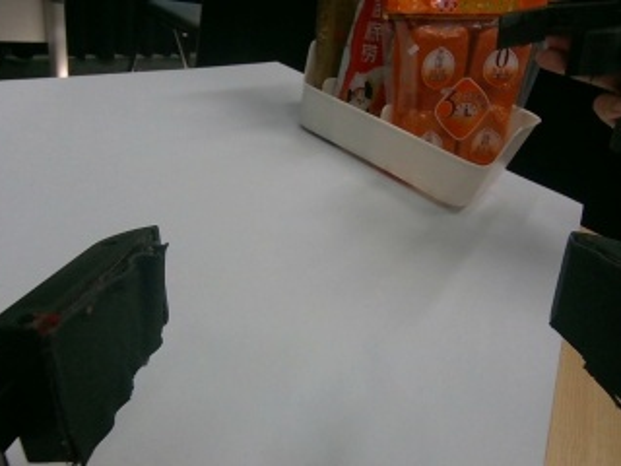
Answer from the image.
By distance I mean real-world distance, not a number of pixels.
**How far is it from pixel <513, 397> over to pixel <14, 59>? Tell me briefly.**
distance from pixel <513, 397> to pixel <14, 59> is roughly 236.5 cm

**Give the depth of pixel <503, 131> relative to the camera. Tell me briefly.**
The depth of pixel <503, 131> is 39.0 cm.

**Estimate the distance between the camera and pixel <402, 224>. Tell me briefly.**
The camera is separated from pixel <402, 224> by 36.4 cm.

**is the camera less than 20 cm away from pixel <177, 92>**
no

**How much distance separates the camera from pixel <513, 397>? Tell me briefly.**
The camera is separated from pixel <513, 397> by 23.4 cm.

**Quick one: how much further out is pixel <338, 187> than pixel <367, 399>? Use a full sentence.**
The difference in camera distance, pixel <338, 187> minus pixel <367, 399>, is 18.1 cm.

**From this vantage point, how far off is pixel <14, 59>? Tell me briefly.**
The distance between the lens and pixel <14, 59> is 190.1 cm.

